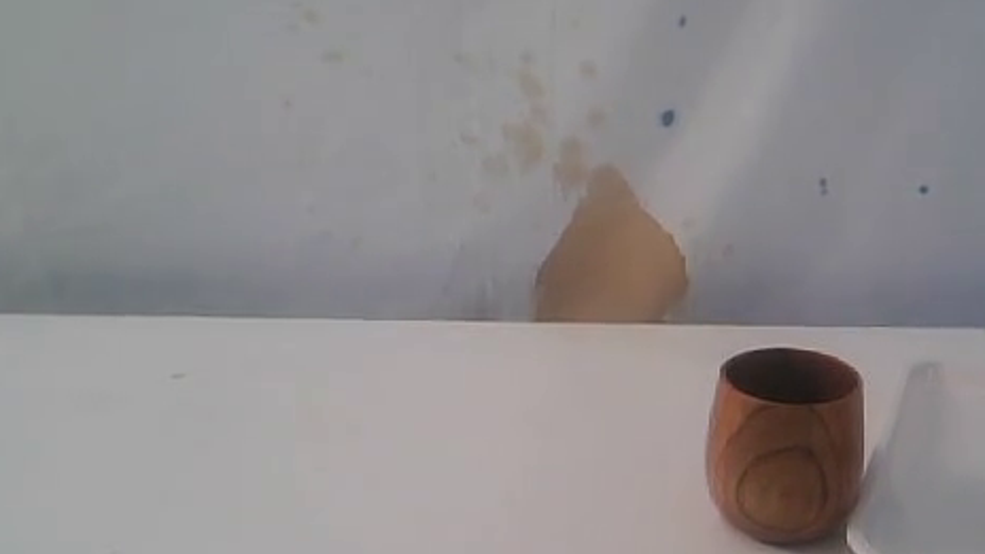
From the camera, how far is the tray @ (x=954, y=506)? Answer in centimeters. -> 44.9 cm
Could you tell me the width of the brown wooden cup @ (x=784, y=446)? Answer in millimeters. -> 61 mm
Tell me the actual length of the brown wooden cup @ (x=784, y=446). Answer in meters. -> 0.086 m
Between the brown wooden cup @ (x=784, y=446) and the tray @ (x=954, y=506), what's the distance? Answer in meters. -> 0.098 m
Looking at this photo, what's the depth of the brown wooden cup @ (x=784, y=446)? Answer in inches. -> 15.7 in
